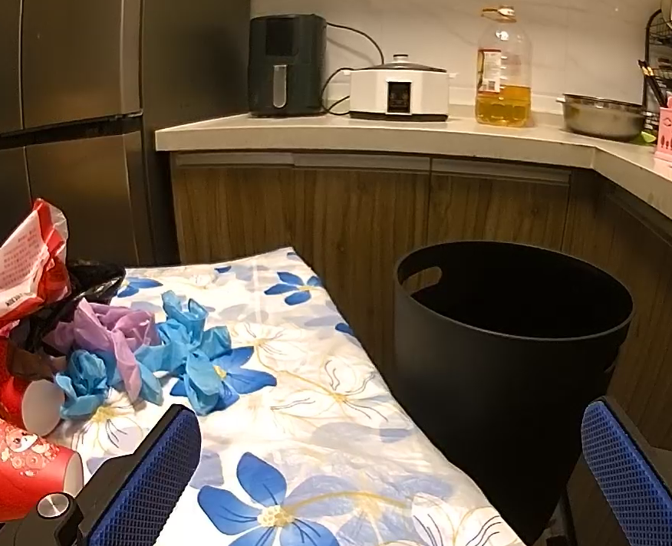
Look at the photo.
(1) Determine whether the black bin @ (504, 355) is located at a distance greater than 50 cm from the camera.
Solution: no
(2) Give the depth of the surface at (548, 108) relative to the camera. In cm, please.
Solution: 131.0 cm
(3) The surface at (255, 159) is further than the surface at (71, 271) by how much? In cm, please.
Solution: 63.9 cm
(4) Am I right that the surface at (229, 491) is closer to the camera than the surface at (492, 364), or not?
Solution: yes
